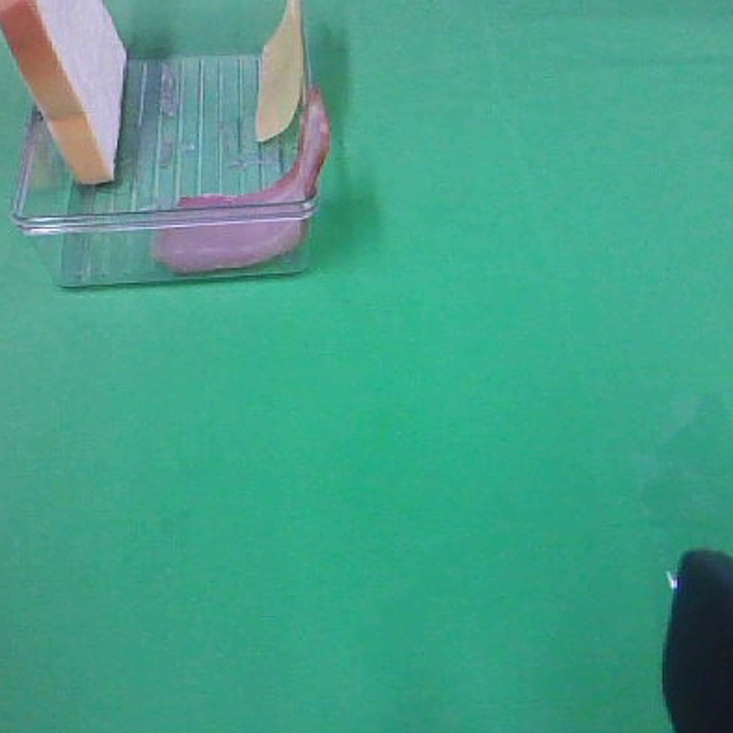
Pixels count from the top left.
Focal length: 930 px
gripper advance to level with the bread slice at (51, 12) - 34.2 centimetres
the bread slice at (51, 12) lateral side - Left
